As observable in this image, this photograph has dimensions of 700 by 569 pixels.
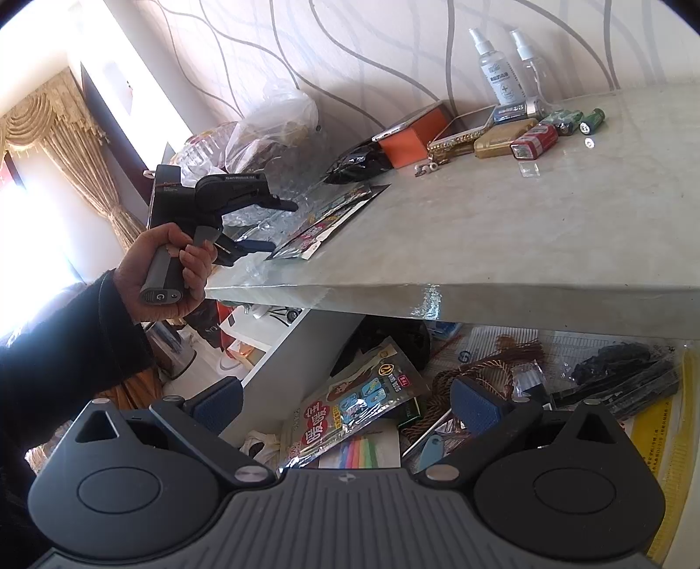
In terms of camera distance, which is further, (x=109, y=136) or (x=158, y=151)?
(x=109, y=136)

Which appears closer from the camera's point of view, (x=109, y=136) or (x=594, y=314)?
(x=594, y=314)

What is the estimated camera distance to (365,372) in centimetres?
32.4

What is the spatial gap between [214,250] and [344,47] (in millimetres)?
424

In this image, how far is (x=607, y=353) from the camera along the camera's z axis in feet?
0.608

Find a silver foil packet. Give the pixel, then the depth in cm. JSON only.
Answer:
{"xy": [354, 407], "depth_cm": 29.2}

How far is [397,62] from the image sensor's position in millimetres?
416

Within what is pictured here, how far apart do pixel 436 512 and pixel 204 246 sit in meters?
0.336

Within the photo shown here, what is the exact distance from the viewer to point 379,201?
357 mm

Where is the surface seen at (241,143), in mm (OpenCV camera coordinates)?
(-187, -275, 497)

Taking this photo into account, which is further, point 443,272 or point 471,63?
point 471,63

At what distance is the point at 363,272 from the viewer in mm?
232

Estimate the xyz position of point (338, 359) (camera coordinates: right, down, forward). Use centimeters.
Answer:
(-1.4, 6.9, 39.6)

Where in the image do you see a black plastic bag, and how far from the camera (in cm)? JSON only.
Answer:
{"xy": [621, 358], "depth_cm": 17.3}

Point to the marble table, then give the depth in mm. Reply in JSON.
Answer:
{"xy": [502, 228], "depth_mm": 169}

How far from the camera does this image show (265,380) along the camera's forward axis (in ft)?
1.129

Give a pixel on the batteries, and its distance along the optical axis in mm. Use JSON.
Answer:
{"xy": [595, 120], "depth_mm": 189}

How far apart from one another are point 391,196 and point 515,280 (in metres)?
0.241

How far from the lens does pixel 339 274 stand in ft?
0.832

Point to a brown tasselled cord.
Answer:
[489, 363]

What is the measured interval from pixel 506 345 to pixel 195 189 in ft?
1.182

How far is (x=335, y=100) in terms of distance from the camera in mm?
550
